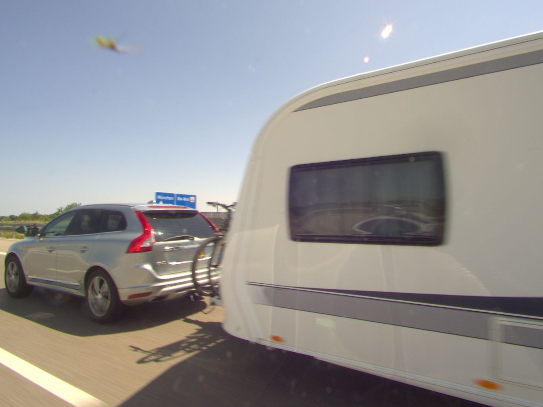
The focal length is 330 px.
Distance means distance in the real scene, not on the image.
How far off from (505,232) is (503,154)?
48 centimetres

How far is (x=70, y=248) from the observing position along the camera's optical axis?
5157 mm

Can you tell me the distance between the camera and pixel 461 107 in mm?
2076

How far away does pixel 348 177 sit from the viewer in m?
2.45

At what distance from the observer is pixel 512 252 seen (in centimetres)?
187

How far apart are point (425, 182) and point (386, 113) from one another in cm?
54

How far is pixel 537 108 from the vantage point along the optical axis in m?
1.86

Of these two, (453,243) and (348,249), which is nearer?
(453,243)

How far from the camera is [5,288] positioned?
6926 millimetres

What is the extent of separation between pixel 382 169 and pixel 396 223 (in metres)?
0.38

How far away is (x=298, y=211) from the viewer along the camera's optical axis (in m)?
3.56

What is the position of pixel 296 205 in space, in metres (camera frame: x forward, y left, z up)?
(3.38, -0.26, -0.02)

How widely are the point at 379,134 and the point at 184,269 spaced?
2.57m

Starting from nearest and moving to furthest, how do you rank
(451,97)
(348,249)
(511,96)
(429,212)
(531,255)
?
1. (531,255)
2. (511,96)
3. (451,97)
4. (429,212)
5. (348,249)

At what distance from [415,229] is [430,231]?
10 centimetres

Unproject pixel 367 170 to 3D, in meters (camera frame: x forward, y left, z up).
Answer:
(2.39, -0.70, 0.23)

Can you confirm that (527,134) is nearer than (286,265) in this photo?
Yes

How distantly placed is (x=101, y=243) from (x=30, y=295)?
109 inches

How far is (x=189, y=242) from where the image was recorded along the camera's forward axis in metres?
3.89

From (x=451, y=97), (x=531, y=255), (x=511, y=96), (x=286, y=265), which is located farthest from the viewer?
(x=286, y=265)

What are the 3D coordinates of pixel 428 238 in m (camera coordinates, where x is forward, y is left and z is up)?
(2.22, -1.07, -0.23)

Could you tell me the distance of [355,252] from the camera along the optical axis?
2409mm
